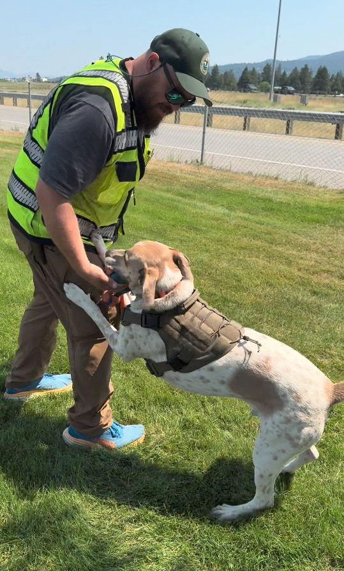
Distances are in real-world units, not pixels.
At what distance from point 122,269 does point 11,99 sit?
1796 inches

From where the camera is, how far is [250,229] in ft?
26.8

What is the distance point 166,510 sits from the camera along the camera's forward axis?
2.80 meters

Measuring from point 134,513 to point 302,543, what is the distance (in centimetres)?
98

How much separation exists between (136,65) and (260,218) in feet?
21.5

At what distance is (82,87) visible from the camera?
2.29m

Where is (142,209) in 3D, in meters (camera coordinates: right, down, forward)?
(-0.57, -1.47, 8.81)

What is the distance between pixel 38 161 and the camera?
2.59 metres

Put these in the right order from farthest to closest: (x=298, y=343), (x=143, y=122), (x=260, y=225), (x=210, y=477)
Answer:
(x=260, y=225), (x=298, y=343), (x=210, y=477), (x=143, y=122)

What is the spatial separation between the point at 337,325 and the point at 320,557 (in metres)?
2.92

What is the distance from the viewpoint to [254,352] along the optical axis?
8.60 ft

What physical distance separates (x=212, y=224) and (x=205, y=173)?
188 inches

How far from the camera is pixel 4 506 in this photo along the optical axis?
2.64 meters

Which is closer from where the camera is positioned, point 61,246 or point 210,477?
point 61,246

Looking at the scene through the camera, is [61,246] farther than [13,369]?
No

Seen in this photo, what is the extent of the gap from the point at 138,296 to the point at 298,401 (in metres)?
1.08

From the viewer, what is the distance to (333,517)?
9.01ft

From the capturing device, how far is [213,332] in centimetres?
265

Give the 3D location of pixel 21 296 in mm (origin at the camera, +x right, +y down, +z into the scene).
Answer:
(-1689, 125, 5125)

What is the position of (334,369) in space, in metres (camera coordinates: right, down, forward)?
(1.53, 0.79, 4.30)

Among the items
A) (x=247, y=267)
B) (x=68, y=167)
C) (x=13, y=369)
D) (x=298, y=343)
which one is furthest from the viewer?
(x=247, y=267)

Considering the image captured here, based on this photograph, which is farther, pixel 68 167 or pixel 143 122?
pixel 143 122

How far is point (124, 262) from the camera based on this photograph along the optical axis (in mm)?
2701
